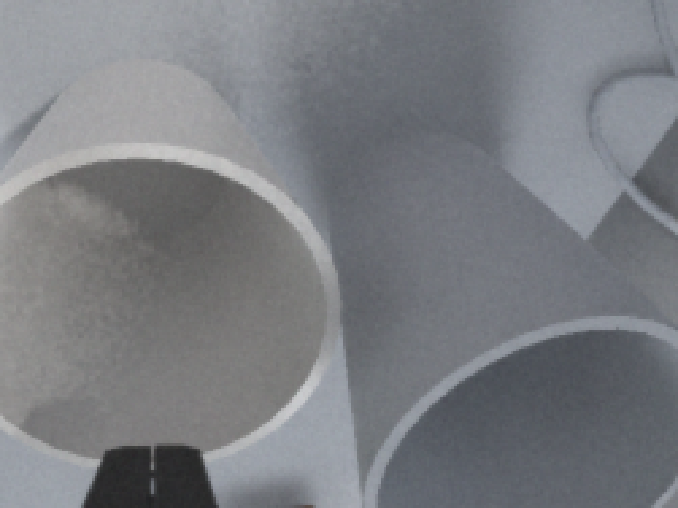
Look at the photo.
[request] Need depth of the cup @ (139, 276) from the camera.
[reply] 9.0 in
[request] Estimate how far from the lens point (492, 104) is.
[reply] 9.7 in
[request] From the camera, how far is point (74, 309)?
[reply] 8.2 in
[request] Assess if point (222, 152) is at a larger distance from the camera than point (228, 276).
[reply] no
[request] does point (339, 85) sit further than 5 in away from the lens
[reply] yes
[request] distance camera point (622, 190)
[reply] 10.7 in
[request] Point (109, 382): less than 10 in from camera?
[reply] yes
[request] From the cup @ (139, 276), how far is point (339, 85)?
[reply] 3.1 in
